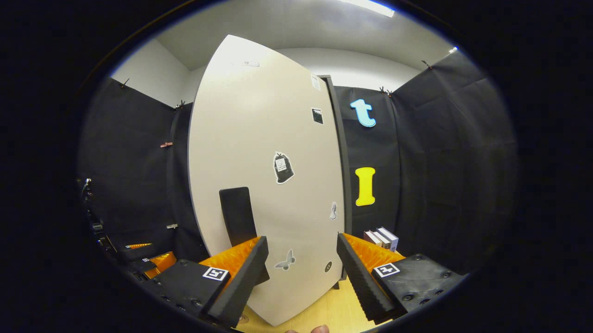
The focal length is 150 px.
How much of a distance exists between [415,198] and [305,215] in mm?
996

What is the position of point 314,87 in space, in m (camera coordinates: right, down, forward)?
(0.048, -0.252, 0.339)

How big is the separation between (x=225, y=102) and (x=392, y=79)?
1.67 m

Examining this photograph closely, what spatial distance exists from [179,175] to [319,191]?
912 millimetres

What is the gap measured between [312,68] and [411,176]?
1317mm

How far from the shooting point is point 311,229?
10.89 inches

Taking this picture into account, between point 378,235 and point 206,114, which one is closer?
point 206,114

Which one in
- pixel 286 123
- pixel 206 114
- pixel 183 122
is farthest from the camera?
pixel 183 122

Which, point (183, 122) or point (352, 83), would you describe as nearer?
point (183, 122)

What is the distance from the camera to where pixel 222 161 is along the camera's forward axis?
0.16m

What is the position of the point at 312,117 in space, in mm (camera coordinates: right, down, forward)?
(35, -133, 312)

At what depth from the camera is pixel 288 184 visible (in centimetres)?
23.9

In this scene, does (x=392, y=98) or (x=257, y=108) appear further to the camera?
(x=392, y=98)

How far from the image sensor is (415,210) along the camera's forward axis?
2.547 ft

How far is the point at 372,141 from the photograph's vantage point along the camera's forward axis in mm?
980

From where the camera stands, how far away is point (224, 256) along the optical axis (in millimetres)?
91

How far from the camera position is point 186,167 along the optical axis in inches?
29.61

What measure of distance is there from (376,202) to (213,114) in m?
1.14

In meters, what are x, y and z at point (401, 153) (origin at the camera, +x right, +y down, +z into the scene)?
(0.824, -0.146, 0.945)

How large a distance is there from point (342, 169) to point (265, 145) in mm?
255

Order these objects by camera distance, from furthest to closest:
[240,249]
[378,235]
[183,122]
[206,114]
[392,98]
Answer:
[392,98]
[183,122]
[378,235]
[206,114]
[240,249]

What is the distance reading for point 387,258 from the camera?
0.249 feet

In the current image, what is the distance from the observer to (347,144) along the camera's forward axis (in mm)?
983
